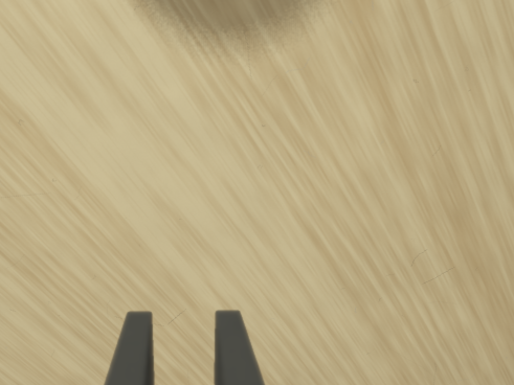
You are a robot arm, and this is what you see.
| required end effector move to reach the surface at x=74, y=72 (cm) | left: 5.0; up: 3.3; forward: 18.7 |
